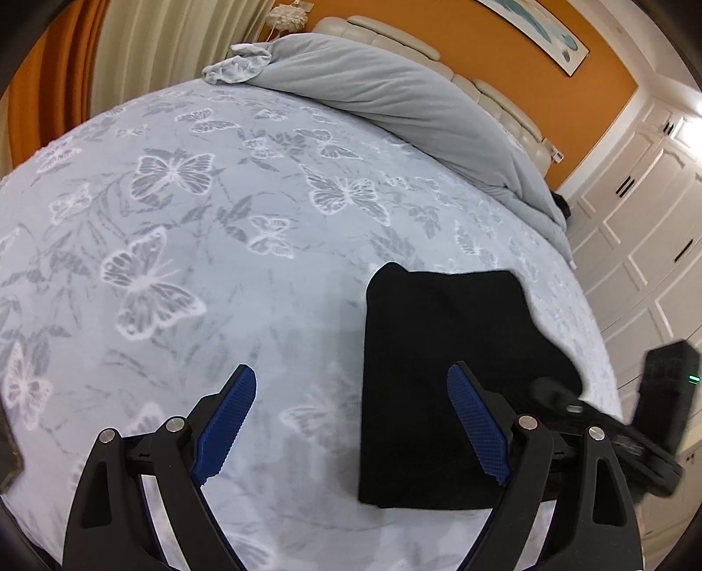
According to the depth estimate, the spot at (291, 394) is 7.9 inches from the camera.
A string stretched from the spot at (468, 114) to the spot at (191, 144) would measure 31.1 inches.
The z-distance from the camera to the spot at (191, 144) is 12.7 inches.
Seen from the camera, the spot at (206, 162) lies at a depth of 12.3 inches.
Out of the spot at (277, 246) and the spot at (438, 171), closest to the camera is the spot at (277, 246).
